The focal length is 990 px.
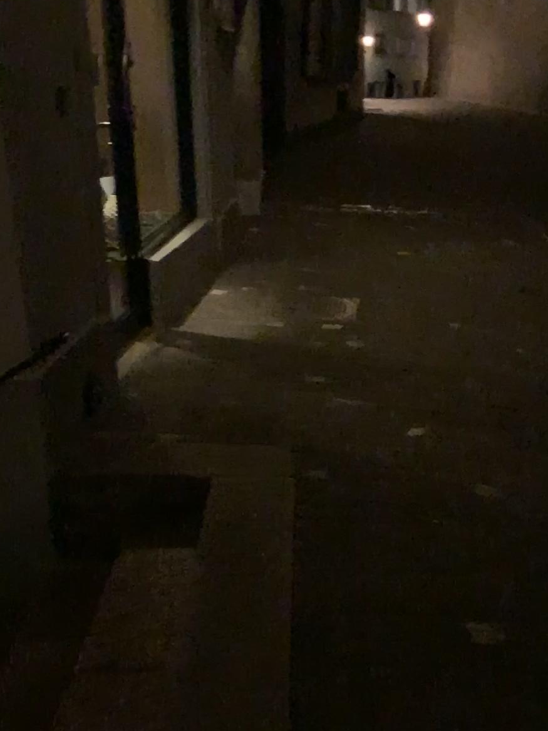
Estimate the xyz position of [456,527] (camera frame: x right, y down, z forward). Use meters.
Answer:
(0.57, 0.51, 3.09)

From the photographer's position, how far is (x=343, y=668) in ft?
7.74

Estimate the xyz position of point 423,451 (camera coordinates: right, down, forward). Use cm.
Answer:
(56, 33, 371)

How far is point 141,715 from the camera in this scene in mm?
2393

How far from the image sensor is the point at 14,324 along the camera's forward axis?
3.38m

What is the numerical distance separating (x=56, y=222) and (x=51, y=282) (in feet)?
0.74

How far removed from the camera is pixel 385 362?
4.84 meters

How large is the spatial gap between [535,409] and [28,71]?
7.80ft

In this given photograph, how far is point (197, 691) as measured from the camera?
7.48ft

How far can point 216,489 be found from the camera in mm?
3404

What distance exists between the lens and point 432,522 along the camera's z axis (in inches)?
123

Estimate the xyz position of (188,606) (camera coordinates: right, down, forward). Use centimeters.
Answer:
(-25, 70, 283)

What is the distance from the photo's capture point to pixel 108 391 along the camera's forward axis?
428 centimetres

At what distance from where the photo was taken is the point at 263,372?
4.68 m
